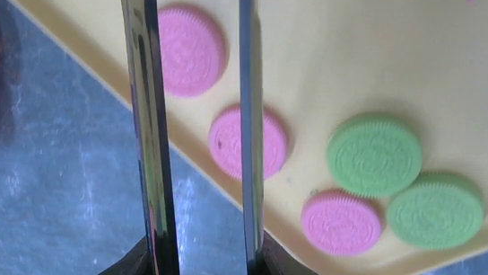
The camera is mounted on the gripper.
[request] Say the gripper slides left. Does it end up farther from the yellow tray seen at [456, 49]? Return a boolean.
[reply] True
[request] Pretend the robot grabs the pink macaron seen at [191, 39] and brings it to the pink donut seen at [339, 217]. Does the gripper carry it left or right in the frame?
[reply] Right.
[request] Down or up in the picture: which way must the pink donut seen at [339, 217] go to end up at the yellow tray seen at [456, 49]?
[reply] Up.
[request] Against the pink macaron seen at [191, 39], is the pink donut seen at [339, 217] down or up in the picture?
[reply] Down.
